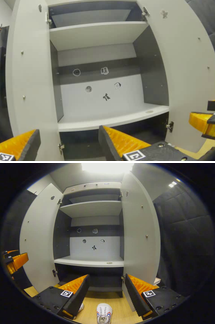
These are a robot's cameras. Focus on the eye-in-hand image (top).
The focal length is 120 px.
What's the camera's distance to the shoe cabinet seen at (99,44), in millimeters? 716
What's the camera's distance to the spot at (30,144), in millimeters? 94
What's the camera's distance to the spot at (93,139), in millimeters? 629
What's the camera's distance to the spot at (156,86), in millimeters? 591
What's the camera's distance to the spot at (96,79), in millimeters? 710
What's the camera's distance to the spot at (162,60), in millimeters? 503
